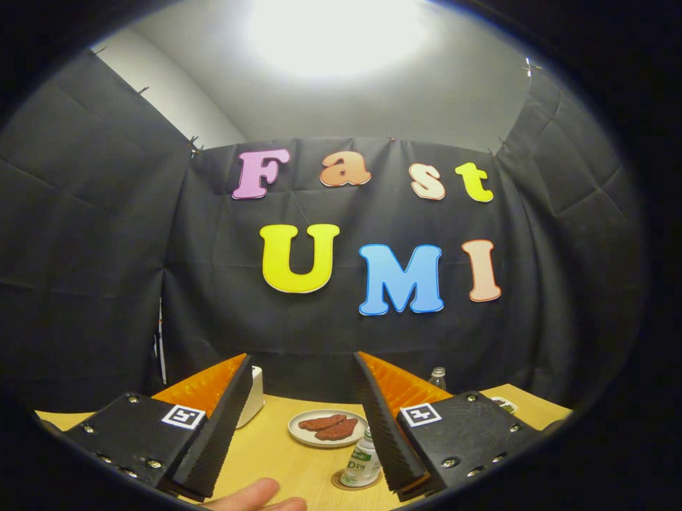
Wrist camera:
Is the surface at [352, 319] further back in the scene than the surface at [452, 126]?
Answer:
No
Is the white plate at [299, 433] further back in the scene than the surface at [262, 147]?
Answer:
No
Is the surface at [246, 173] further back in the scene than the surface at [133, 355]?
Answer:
Yes
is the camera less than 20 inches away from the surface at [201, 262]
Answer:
No
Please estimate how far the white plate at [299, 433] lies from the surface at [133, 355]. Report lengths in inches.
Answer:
Roughly 28 inches
